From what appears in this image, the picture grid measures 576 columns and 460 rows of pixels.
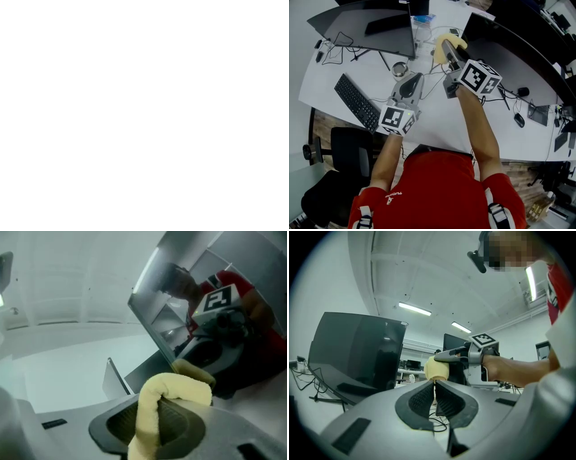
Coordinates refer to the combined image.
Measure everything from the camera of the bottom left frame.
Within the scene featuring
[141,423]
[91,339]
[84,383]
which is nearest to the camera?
[141,423]

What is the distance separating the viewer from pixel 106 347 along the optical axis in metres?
2.422

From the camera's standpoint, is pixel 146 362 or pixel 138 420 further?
pixel 146 362

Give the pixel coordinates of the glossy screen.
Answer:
(235, 303)

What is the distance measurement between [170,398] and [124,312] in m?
3.511

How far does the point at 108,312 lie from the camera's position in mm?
2857

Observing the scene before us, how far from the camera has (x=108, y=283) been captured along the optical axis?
2.001m

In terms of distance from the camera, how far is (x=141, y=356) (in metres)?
2.842

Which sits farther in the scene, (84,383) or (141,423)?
(84,383)

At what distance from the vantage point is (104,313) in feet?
9.170

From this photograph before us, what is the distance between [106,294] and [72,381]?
2.398 meters

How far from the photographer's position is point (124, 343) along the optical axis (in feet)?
9.250

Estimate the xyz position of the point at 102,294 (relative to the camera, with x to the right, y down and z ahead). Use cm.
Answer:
(-116.1, -144.7, 217.5)

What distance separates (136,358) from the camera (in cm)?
270.0

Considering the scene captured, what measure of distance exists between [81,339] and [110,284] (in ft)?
5.583

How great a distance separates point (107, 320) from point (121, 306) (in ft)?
2.470

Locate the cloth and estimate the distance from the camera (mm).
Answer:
(166,390), 73 mm

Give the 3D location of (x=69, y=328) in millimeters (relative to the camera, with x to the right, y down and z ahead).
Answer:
(-2214, -537, 2203)

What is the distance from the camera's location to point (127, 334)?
10.351 feet
